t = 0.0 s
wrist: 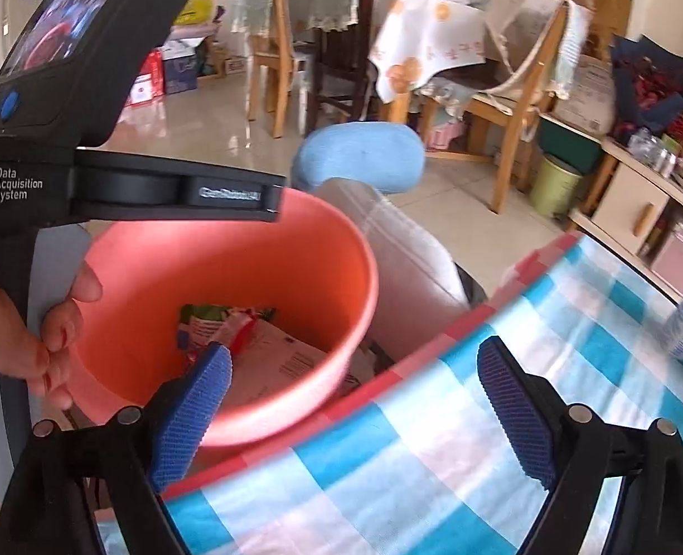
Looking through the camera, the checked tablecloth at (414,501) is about 157 millimeters away.
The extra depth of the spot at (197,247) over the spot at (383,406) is 95 millimeters.
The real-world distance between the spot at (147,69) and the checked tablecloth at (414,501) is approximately 2915 millimeters.
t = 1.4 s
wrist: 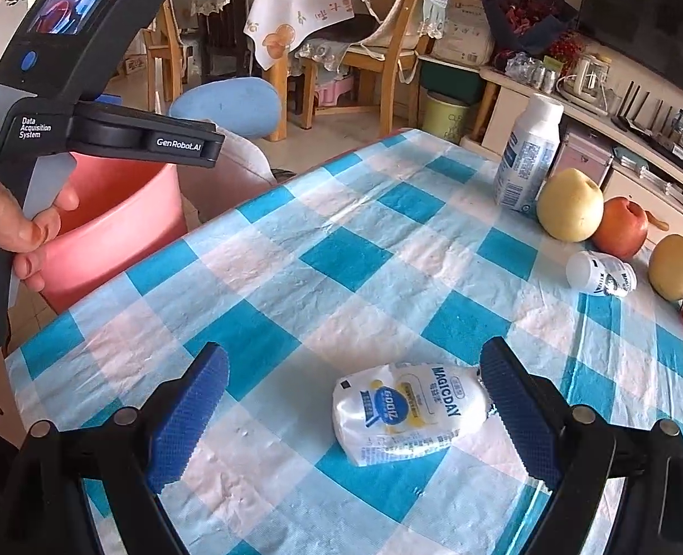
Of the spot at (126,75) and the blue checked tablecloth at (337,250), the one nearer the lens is the blue checked tablecloth at (337,250).
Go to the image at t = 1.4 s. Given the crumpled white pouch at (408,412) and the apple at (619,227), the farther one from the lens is the apple.
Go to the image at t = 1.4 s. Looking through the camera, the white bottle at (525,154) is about 302 millimeters away.
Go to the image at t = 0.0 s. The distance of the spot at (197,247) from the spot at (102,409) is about 190 millimeters.
